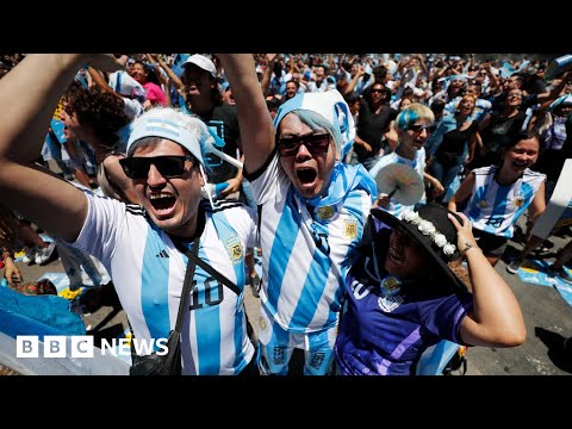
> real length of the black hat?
Approx. 30.4 centimeters
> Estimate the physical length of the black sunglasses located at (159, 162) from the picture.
Approx. 16.7 centimeters
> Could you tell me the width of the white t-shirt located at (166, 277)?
Approx. 56.8 centimeters
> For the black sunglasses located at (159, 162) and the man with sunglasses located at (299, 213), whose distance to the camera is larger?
The man with sunglasses
